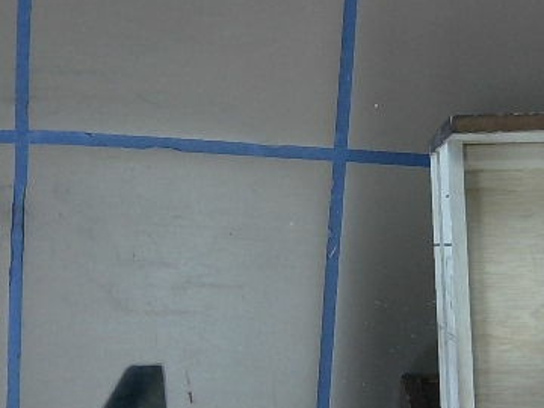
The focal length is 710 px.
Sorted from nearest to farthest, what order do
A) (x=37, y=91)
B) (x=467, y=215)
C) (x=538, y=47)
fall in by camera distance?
(x=467, y=215)
(x=538, y=47)
(x=37, y=91)

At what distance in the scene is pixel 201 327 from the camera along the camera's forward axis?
0.54 m

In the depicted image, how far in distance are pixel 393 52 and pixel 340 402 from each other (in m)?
0.27

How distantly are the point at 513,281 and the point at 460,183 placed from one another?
3.09 inches

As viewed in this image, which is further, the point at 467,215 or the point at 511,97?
the point at 511,97

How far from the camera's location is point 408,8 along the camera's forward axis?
0.51 metres

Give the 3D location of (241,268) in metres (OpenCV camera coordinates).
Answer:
(-0.023, 0.049, 0.538)

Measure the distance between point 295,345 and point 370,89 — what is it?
0.659 ft

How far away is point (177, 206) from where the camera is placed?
53.8cm

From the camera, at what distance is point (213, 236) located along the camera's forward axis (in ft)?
1.76

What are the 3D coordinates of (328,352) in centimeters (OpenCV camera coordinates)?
(4.3, 11.3, 53.7)

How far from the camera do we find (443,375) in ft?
1.33

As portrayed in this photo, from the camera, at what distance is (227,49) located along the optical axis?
1.723 feet

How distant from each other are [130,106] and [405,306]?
254 millimetres

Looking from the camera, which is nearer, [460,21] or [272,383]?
[460,21]

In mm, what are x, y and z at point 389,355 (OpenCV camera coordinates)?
(89, 116, 533)

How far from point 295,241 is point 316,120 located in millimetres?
92

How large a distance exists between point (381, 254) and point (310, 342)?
8.6 cm

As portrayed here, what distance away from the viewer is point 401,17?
1.680ft

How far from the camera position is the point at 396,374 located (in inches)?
21.00

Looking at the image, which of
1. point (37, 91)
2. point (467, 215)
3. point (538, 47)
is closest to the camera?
point (467, 215)

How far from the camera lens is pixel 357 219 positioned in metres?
0.53
